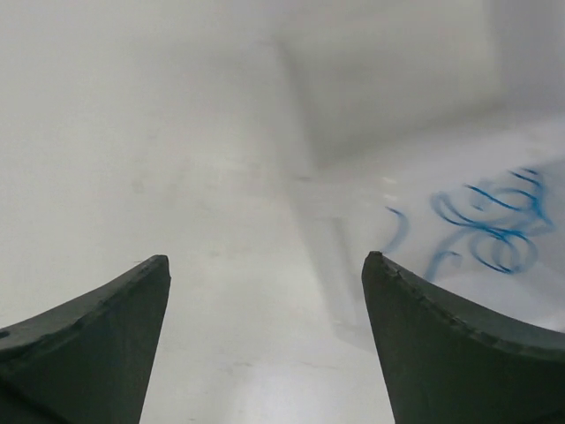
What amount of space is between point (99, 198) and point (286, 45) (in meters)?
0.202

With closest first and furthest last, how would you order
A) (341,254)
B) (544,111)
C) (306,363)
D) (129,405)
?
(129,405), (544,111), (341,254), (306,363)

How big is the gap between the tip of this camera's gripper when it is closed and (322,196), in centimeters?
17.0

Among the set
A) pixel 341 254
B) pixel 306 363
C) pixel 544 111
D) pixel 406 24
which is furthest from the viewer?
pixel 306 363

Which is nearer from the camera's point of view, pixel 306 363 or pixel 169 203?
pixel 169 203

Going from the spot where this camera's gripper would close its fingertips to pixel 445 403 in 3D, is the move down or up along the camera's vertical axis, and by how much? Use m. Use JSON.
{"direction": "down", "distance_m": 0.022}

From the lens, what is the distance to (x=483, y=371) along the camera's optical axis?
0.222 ft

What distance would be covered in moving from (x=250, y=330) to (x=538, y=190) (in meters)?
0.261

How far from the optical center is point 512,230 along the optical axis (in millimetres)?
306

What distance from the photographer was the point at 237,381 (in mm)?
368

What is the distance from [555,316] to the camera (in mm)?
249

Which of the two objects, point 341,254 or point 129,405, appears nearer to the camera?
point 129,405

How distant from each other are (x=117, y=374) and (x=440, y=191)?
0.890 feet

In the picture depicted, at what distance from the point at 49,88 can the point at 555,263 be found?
40.7 cm

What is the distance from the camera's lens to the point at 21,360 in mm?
58

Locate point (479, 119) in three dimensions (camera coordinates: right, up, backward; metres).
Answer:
(0.144, 0.067, -0.283)

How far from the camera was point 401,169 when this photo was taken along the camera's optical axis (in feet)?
0.985

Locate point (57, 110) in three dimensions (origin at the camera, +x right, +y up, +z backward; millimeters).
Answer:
(-186, 84, -307)

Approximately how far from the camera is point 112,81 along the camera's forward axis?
299 millimetres

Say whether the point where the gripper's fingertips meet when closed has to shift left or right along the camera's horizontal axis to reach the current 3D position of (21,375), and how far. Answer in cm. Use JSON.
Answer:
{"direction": "left", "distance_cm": 3.5}

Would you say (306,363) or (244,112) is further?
(306,363)

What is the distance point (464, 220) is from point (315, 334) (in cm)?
16.1

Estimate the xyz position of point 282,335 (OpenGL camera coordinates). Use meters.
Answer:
(-0.001, -0.114, -0.350)

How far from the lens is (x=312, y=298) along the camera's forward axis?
338 millimetres

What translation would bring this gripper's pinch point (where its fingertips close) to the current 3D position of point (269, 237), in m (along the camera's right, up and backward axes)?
(-0.005, -0.002, -0.176)

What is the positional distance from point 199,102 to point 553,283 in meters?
0.290

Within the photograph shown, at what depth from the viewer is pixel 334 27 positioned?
0.276m
